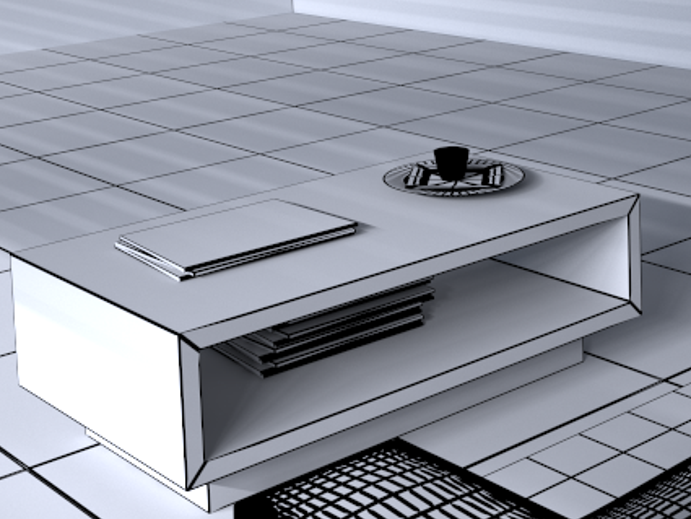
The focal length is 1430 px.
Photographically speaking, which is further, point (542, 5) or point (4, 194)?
point (542, 5)

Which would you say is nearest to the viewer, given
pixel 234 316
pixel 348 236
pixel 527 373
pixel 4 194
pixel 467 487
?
pixel 467 487

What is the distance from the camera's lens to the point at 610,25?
22.8 feet

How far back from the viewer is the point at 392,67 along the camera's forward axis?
700cm

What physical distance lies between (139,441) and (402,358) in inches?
23.1

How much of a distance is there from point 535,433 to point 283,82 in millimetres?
3979

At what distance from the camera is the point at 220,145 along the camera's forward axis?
18.3ft

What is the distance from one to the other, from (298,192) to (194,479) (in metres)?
0.92

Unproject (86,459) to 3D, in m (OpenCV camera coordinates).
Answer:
(-0.51, 0.38, 3.01)

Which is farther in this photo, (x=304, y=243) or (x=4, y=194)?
(x=4, y=194)

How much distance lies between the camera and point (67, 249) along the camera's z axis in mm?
3021

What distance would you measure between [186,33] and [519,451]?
580 centimetres

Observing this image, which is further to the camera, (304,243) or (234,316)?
(304,243)

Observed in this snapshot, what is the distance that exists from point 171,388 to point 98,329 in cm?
26

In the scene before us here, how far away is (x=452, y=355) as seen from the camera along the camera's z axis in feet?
9.94

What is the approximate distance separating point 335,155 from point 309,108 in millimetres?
877

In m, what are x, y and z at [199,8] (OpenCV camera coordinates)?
(-0.89, -1.49, 8.58)

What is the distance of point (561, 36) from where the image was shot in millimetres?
7226

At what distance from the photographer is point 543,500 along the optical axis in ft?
9.00

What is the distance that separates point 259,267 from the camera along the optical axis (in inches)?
112

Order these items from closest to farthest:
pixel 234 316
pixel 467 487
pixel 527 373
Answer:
pixel 467 487, pixel 234 316, pixel 527 373

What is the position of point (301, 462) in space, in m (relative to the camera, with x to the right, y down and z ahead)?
(-0.08, 0.38, 2.88)

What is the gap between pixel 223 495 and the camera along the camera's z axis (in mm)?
2782
